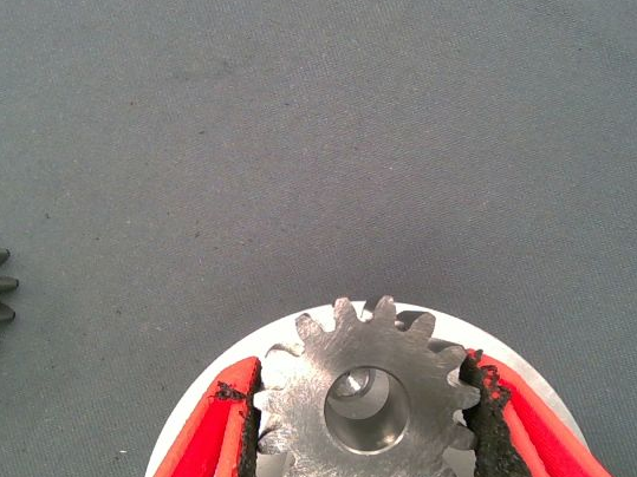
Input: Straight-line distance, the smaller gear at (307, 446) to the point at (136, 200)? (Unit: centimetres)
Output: Around 10.0 centimetres
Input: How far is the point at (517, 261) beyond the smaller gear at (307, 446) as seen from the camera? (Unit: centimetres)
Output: Around 6.3 centimetres
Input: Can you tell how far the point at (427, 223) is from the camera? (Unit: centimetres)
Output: Around 14.3 centimetres
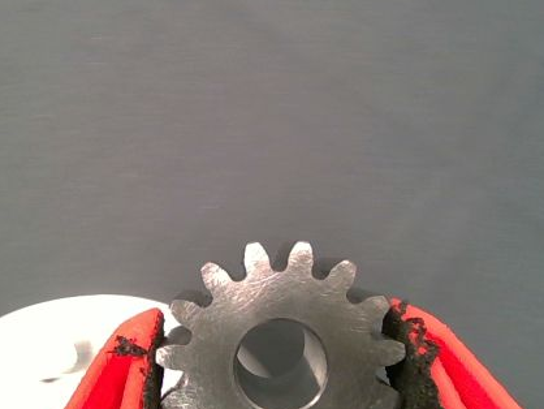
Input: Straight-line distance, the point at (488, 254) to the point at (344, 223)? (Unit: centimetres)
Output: Around 5.3 centimetres
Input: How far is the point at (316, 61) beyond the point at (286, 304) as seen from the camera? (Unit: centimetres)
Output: Around 10.5 centimetres
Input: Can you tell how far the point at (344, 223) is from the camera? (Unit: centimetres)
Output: Around 18.1 centimetres
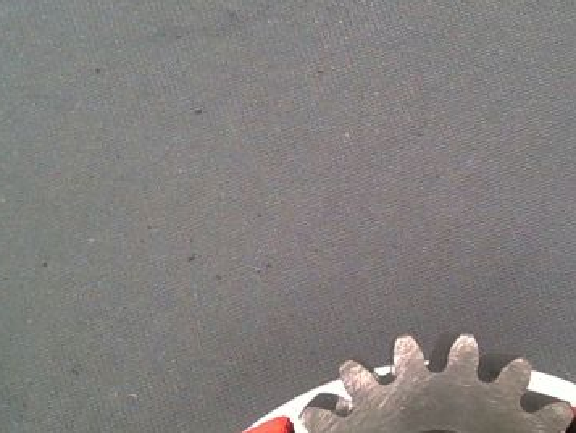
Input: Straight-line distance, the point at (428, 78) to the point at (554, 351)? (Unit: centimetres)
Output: Around 6.7 centimetres
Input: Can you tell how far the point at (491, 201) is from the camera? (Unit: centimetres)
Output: Around 13.3 centimetres
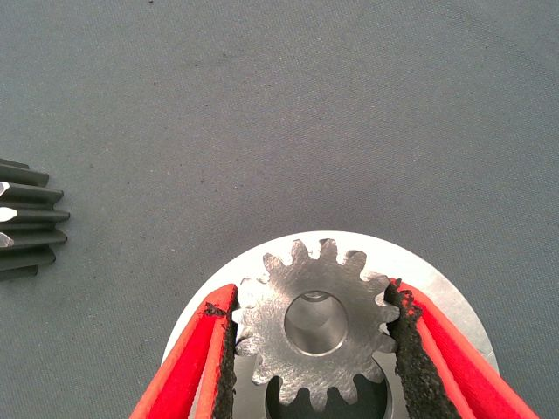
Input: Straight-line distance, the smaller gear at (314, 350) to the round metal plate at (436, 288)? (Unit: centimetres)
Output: Around 7.6 centimetres
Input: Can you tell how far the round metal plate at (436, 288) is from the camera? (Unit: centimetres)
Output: Around 13.3 centimetres
